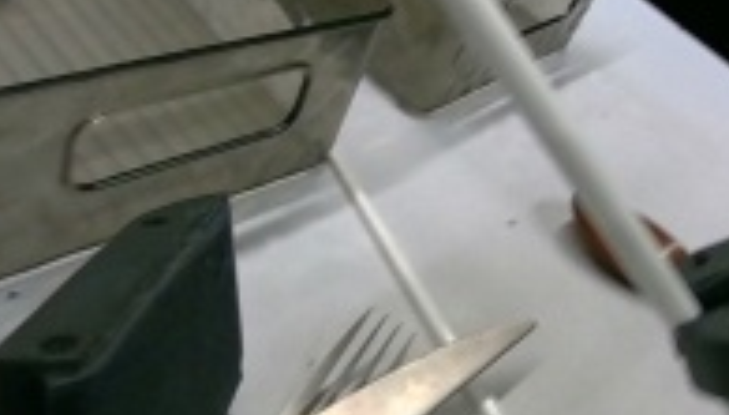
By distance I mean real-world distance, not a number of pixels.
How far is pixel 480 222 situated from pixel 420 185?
30mm

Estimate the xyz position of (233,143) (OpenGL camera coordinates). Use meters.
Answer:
(-0.042, 0.021, -0.277)

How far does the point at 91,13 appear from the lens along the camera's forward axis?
1.150 feet

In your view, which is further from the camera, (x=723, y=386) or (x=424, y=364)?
(x=424, y=364)

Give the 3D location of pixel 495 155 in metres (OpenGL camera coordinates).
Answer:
(0.062, 0.025, -0.375)

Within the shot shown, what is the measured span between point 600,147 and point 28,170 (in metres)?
0.276

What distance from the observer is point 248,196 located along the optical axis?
12.17 inches

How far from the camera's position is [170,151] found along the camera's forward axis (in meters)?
0.309

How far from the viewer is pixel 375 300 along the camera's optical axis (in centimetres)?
29.5

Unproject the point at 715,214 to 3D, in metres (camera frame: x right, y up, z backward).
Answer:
(0.180, -0.004, -0.398)

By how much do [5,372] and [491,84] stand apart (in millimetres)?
363

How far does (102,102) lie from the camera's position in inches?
8.81

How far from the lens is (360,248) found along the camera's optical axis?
12.18 inches

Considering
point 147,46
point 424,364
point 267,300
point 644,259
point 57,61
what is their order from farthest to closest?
1. point 147,46
2. point 57,61
3. point 267,300
4. point 424,364
5. point 644,259

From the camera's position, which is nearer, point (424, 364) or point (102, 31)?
point (424, 364)

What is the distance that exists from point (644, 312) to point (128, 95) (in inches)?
8.79

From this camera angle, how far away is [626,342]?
0.317m

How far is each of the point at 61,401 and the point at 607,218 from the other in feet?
0.328

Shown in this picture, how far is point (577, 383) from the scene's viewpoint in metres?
0.296

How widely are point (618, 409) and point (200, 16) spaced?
0.801ft

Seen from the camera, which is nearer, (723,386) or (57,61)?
(723,386)

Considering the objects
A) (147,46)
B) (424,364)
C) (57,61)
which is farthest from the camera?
(147,46)

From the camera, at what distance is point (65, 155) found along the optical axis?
0.757 ft
